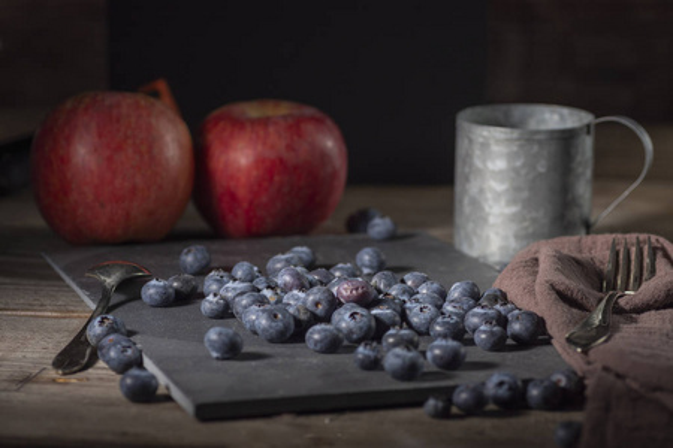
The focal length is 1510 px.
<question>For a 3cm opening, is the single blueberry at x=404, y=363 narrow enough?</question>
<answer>yes</answer>
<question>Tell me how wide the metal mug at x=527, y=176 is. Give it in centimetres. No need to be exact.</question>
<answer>About 8cm.</answer>
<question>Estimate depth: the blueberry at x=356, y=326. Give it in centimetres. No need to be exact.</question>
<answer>I'd say 63cm.</answer>
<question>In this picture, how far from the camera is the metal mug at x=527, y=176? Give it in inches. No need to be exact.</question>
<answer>The camera is 31in from the metal mug at x=527, y=176.</answer>
